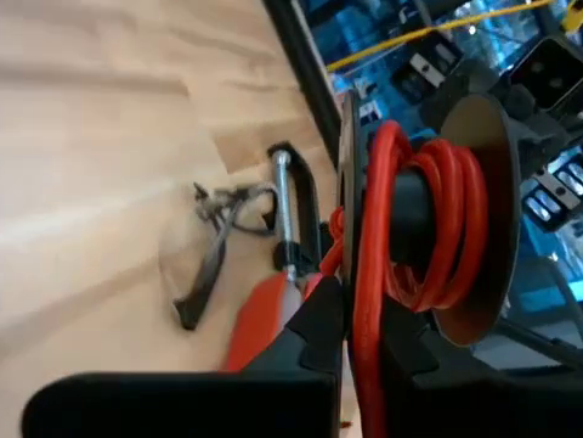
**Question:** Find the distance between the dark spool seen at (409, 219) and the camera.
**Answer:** 10.9 centimetres.

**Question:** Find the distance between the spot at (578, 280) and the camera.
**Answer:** 314.4 centimetres.

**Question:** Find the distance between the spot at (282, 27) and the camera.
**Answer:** 57.2 centimetres.

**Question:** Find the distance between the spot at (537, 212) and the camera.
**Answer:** 29.8 centimetres.

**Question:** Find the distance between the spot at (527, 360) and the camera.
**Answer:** 61.9 centimetres.

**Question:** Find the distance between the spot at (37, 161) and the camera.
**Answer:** 19.6 centimetres.

